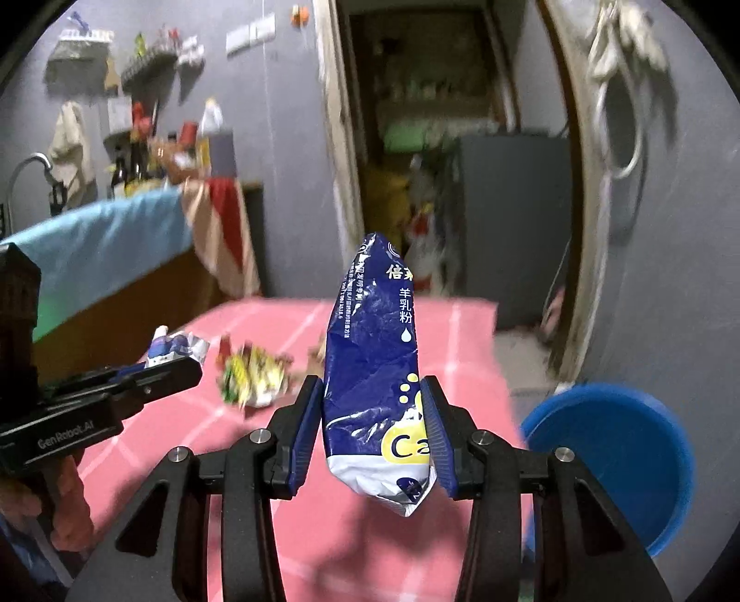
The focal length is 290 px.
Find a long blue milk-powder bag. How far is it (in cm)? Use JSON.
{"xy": [376, 446], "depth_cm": 10.0}
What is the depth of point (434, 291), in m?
1.683
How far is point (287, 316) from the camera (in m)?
0.437
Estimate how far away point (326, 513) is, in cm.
15.2
